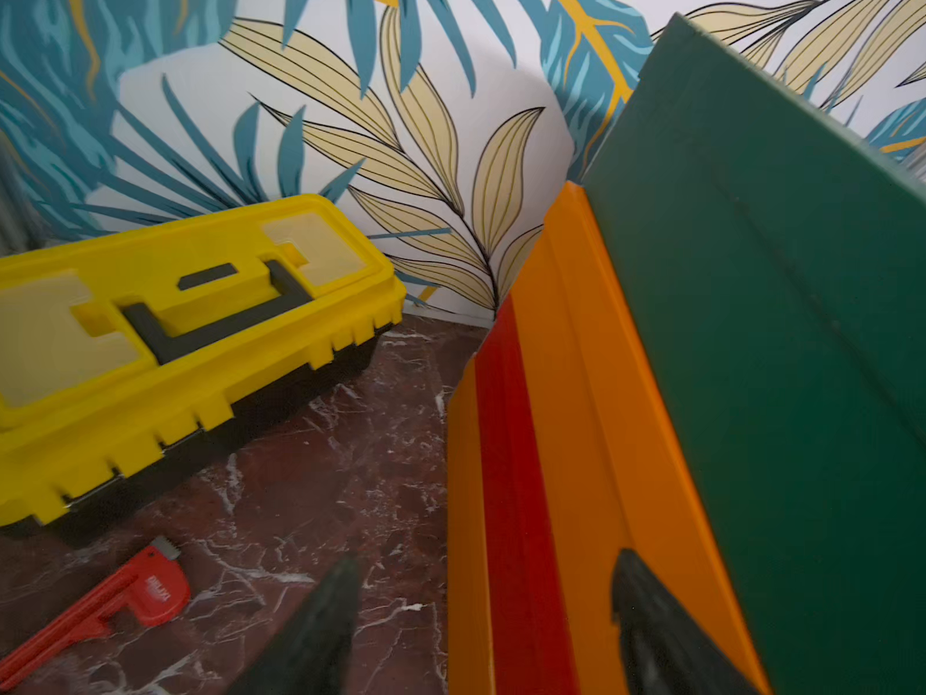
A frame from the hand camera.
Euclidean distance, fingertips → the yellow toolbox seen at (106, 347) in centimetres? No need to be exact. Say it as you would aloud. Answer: thirty-three centimetres
